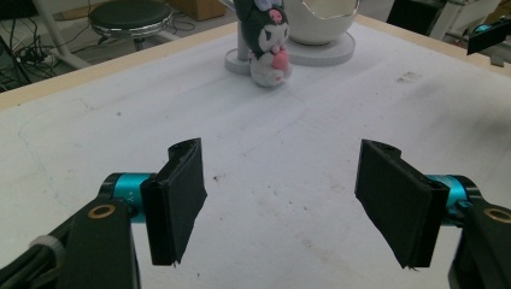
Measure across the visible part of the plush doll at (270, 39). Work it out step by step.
Real span ≈ 5.4 cm
Edge pixels: (247, 44), (289, 35)
Span in pixels = √((289 - 247)² + (44 - 35)²) = 43 px
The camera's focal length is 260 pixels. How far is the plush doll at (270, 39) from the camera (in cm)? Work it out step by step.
Depth = focal length · real span / span in pixels = 260 · 5.4 / 43 = 32.7 cm
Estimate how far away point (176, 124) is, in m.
0.30
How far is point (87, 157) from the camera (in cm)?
26.3
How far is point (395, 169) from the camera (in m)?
0.08
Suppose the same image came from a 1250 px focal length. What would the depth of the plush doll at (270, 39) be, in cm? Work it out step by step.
Depth = focal length · real span / span in pixels = 1250 · 5.4 / 43 = 157.0 cm
